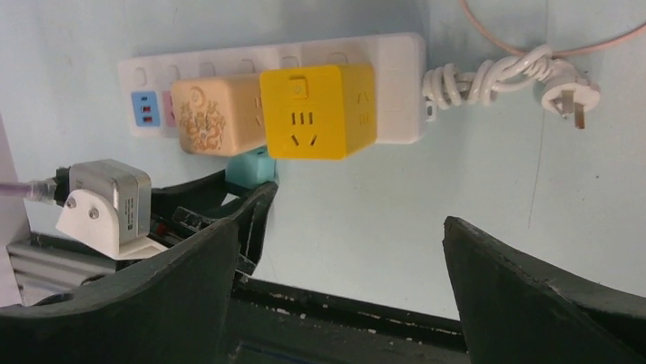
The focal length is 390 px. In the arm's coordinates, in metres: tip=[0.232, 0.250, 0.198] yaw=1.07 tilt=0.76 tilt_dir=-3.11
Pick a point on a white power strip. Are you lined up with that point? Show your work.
White power strip: at (393, 52)
Going straight down, the gripper lands at: (442, 152)
Error right in the picture ≈ -0.031 m
Error up in the picture ≈ 0.074 m
Picture right, in the arm's axes = (cos(yaw), sin(yaw)) = (cos(1.07), sin(1.07)) = (0.480, 0.877)
Picture up, in the arm's axes = (-sin(yaw), cos(yaw)) = (-0.877, 0.480)
Move = error right * picture right + error up * picture up = -0.031 * (0.480, 0.877) + 0.074 * (-0.877, 0.480) = (-0.080, 0.008) m
Target = tip + move = (0.232, 0.250) + (-0.080, 0.008) = (0.152, 0.258) m
Distance to move = sqrt((-0.080)^2 + 0.008^2) = 0.080 m
Lined up (within 0.02 m)? 0.080 >= 0.02, so no
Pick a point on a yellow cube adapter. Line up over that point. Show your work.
Yellow cube adapter: at (318, 98)
Going straight down, the gripper lands at: (442, 152)
Error right in the picture ≈ -0.060 m
Error up in the picture ≈ 0.043 m
Picture right, in the arm's axes = (cos(yaw), sin(yaw)) = (cos(1.07), sin(1.07)) = (0.480, 0.877)
Picture up, in the arm's axes = (-sin(yaw), cos(yaw)) = (-0.877, 0.480)
Move = error right * picture right + error up * picture up = -0.060 * (0.480, 0.877) + 0.043 * (-0.877, 0.480) = (-0.067, -0.032) m
Target = tip + move = (0.232, 0.250) + (-0.067, -0.032) = (0.165, 0.218) m
Distance to move = sqrt((-0.067)^2 + (-0.032)^2) = 0.074 m
Lined up before the move (within 0.02 m)? 0.074 >= 0.02, so no
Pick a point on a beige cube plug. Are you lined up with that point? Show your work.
Beige cube plug: at (217, 102)
Going straight down, the gripper lands at: (442, 152)
Error right in the picture ≈ -0.139 m
Error up in the picture ≈ 0.040 m
Picture right, in the arm's axes = (cos(yaw), sin(yaw)) = (cos(1.07), sin(1.07)) = (0.480, 0.877)
Picture up, in the arm's axes = (-sin(yaw), cos(yaw)) = (-0.877, 0.480)
Move = error right * picture right + error up * picture up = -0.139 * (0.480, 0.877) + 0.040 * (-0.877, 0.480) = (-0.102, -0.103) m
Target = tip + move = (0.232, 0.250) + (-0.102, -0.103) = (0.130, 0.147) m
Distance to move = sqrt((-0.102)^2 + (-0.103)^2) = 0.145 m
Lined up (within 0.02 m)? 0.145 >= 0.02, so no
